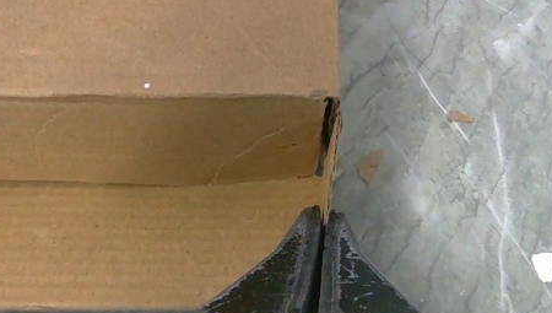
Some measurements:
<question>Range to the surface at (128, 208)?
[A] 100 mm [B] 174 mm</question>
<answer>B</answer>
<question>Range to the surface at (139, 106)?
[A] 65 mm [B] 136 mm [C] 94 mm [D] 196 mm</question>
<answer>B</answer>
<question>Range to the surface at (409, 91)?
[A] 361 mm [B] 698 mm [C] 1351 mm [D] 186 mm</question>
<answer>D</answer>
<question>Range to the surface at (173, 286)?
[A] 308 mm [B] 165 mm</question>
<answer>B</answer>
